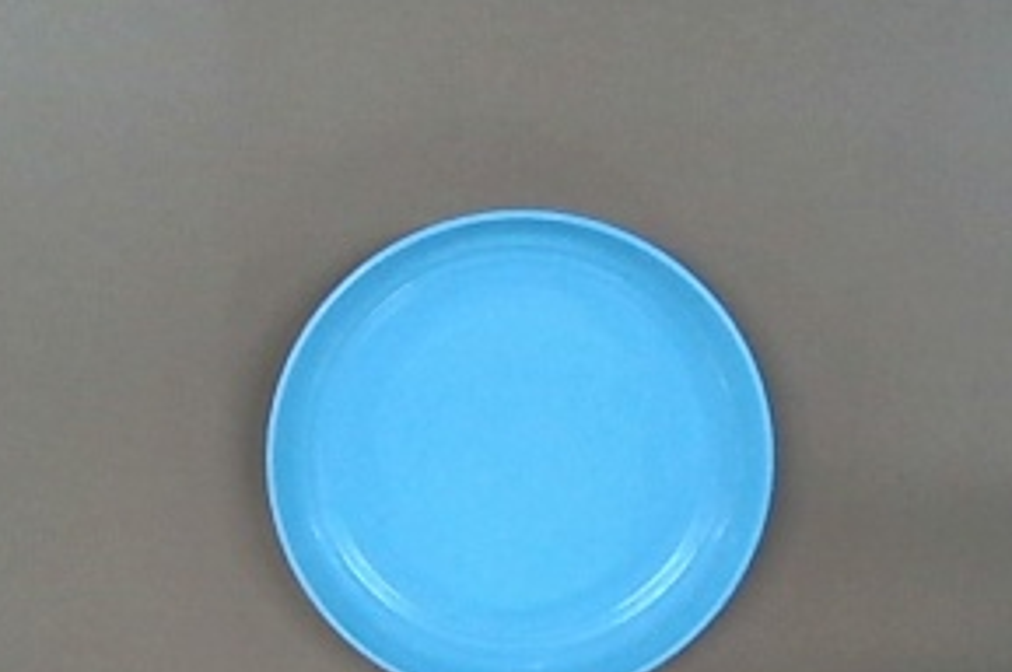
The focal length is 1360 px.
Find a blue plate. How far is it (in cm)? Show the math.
Position in the image: (520, 432)
Opposite edges: (344, 634), (698, 280)
Span in pixels = sqrt((698 - 344)**2 + (634 - 280)**2) = 501 px
Actual span ~ 19.9 cm
Distance from the camera = focal length * actual span / span in pixels = 1360 * 19.9 / 501 = 54.0 cm
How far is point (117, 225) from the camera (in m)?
0.536
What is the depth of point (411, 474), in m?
0.549
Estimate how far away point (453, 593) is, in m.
0.559
